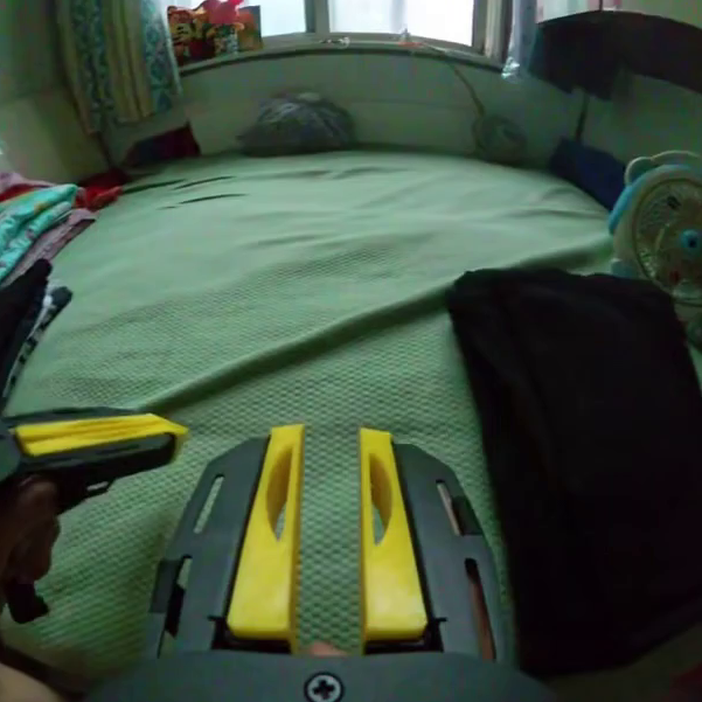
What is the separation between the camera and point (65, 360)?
384 millimetres

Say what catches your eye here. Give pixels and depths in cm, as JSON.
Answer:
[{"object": "folded black t-shirt", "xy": [596, 446], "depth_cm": 21.6}, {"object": "green bed", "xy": [321, 261], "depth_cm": 54.0}]

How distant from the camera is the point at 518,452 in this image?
0.241 meters

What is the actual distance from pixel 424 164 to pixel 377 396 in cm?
117.4

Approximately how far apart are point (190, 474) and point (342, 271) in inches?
14.80

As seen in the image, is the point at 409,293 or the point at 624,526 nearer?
the point at 624,526

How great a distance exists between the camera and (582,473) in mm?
204

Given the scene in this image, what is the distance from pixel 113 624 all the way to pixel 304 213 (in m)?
0.780

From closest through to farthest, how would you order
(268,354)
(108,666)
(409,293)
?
(108,666) → (268,354) → (409,293)

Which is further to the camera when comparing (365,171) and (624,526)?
(365,171)

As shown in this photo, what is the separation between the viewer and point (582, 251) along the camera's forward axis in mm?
601

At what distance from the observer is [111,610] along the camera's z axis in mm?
172

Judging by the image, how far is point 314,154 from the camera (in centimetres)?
130.3

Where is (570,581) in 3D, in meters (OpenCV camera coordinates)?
(0.158, 0.145, 0.157)

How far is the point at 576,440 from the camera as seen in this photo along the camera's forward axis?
0.223 meters

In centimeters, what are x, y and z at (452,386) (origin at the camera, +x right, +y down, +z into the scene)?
(11.0, 3.4, 34.6)

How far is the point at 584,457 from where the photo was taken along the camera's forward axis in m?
0.212

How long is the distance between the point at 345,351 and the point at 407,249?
11.05 inches
